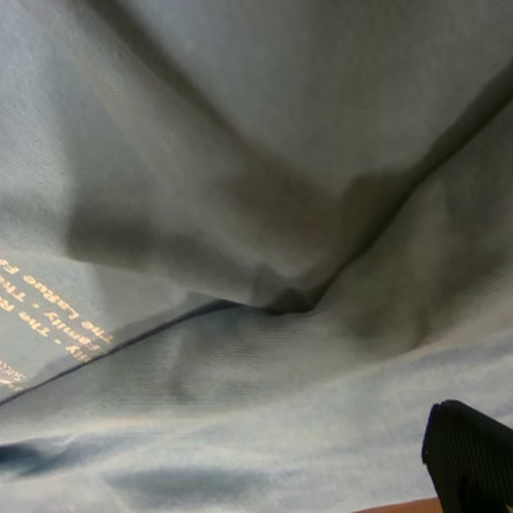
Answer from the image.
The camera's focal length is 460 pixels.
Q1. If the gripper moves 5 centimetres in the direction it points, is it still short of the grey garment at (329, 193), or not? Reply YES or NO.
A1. NO

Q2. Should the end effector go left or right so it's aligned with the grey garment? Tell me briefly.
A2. Right for the grey garment.

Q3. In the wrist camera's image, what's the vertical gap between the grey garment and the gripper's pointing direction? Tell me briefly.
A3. Target offset 3.9 centimetres up.

